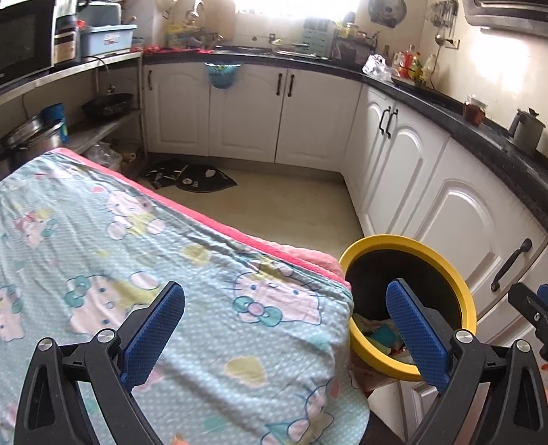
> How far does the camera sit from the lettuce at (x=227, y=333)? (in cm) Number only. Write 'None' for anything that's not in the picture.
None
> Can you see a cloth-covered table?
Yes.
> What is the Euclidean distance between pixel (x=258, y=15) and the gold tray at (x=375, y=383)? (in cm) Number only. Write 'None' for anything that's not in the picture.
None
